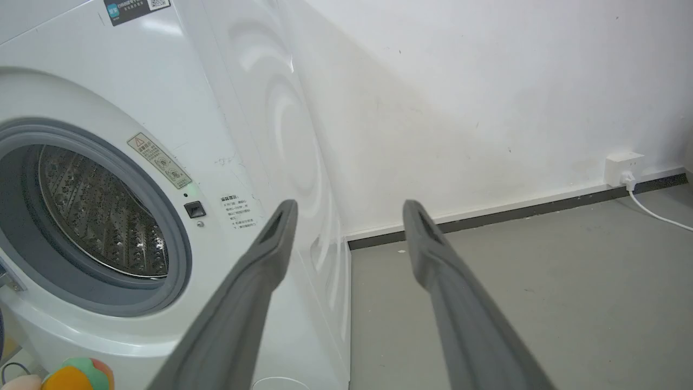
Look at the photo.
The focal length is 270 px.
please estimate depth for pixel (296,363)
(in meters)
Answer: Maybe 0.450 m.
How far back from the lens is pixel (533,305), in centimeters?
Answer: That's 60.9 cm.
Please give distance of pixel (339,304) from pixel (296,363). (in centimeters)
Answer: 17.2 cm or so.
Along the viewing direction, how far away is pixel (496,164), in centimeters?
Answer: The camera is 80.9 cm from pixel (496,164).
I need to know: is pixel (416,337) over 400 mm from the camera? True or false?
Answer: true
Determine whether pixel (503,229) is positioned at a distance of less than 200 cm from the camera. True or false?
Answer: true
